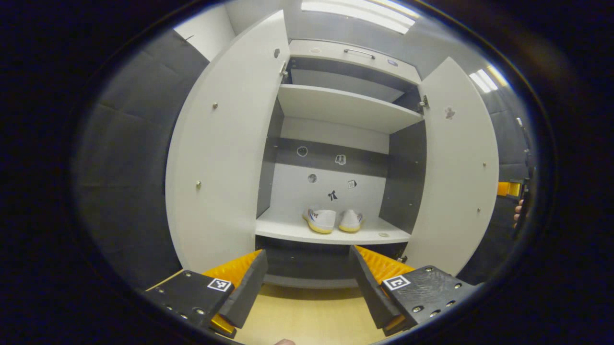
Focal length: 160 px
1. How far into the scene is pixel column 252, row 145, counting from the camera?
It's 299 mm away.
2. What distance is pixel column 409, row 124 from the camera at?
I'd estimate 474 mm.
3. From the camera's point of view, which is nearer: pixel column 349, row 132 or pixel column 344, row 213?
The nearer one is pixel column 344, row 213.
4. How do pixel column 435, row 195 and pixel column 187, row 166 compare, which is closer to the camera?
Pixel column 187, row 166 is the nearer one.
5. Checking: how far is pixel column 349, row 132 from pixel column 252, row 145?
~476 mm
